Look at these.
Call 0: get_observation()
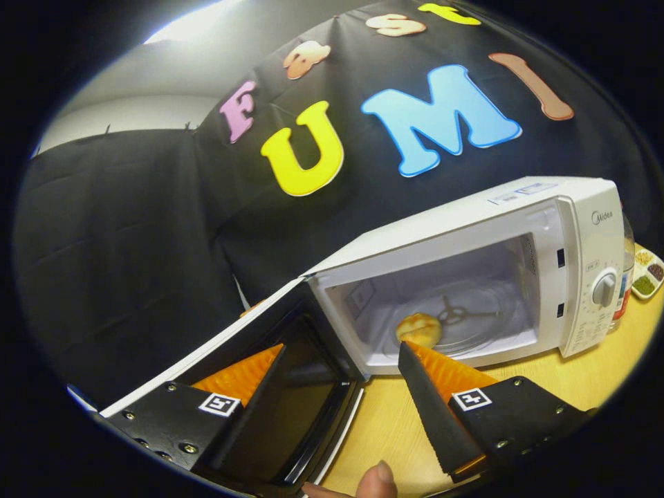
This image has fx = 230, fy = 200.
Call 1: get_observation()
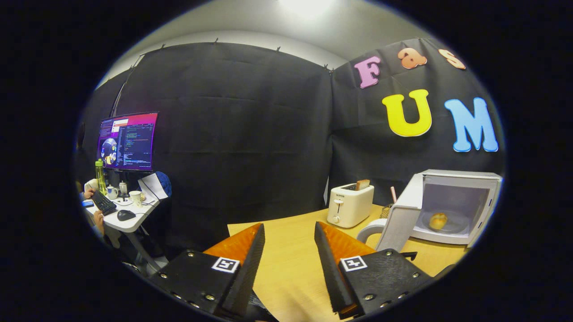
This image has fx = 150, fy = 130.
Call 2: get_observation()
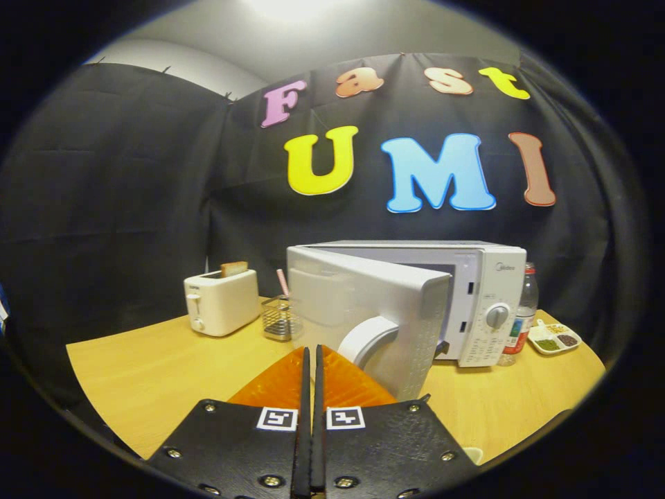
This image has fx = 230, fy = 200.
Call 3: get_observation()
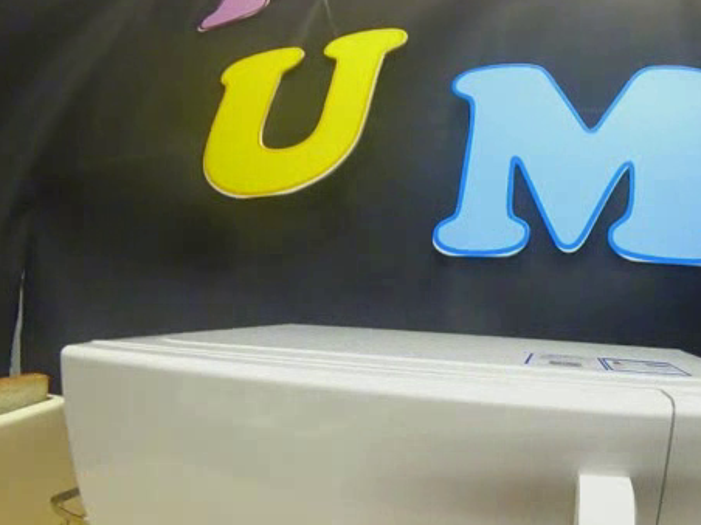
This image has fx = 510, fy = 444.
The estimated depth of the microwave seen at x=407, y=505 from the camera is one hundred fifty-eight millimetres.
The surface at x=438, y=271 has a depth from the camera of five hundred eighty-two millimetres.
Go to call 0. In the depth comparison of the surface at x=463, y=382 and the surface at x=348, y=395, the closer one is the surface at x=463, y=382.
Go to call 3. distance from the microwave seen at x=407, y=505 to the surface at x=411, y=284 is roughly four hundred forty-five millimetres
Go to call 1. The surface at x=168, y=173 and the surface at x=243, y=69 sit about eight hundred ninety-three millimetres from each other.
